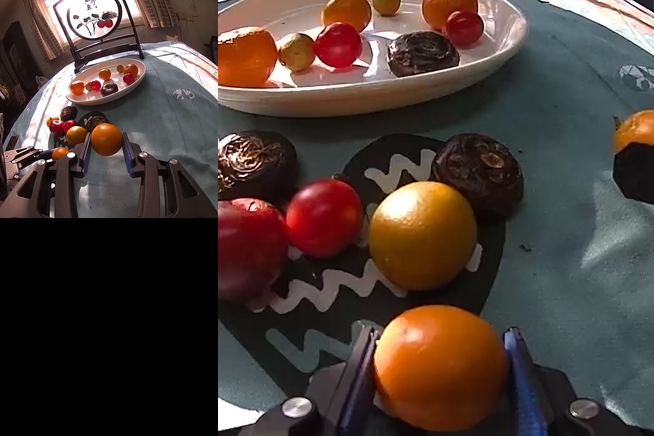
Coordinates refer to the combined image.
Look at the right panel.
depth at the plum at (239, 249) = 12.0 cm
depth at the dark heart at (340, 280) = 14.5 cm
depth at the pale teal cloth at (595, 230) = 16.7 cm
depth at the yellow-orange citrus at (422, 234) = 12.7 cm
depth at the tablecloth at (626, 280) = 15.2 cm
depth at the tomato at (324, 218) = 13.9 cm
